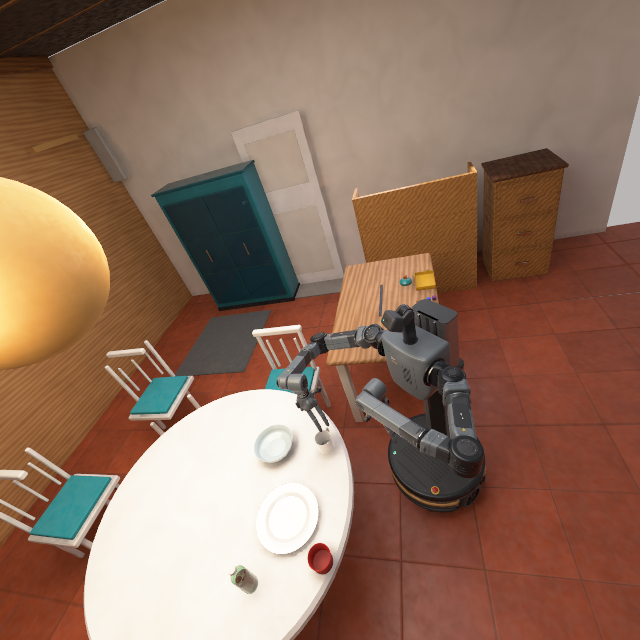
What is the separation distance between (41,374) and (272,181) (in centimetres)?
310.4

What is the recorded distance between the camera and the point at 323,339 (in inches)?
74.82

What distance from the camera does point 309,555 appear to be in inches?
54.87

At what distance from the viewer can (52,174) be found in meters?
3.558

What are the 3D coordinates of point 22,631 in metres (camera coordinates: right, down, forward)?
(-2.003, 2.097, 2.254)

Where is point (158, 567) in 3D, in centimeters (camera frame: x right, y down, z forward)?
(-76.1, 116.6, 157.7)

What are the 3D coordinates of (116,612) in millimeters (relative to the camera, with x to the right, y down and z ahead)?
(-899, 1292, 1478)

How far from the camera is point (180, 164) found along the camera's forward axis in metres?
4.130

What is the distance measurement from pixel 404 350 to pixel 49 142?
4.215 meters

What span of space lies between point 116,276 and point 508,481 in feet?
14.887

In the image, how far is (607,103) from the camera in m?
3.103

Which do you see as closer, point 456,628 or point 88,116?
point 456,628

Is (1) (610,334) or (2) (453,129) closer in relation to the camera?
(1) (610,334)

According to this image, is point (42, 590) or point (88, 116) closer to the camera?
point (42, 590)

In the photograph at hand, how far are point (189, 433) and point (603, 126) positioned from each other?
453.6 cm

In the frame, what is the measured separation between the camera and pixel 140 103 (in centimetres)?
375.7

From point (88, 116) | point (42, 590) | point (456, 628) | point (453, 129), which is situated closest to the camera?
point (456, 628)

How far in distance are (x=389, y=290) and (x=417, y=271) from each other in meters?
0.327

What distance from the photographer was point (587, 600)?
5.395 feet

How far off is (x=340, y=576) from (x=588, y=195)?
431.4 centimetres

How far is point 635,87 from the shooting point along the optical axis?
3.001 meters

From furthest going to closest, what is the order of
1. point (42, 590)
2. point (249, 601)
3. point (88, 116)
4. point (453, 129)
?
point (88, 116) > point (453, 129) > point (42, 590) > point (249, 601)

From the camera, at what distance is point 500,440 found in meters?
2.351
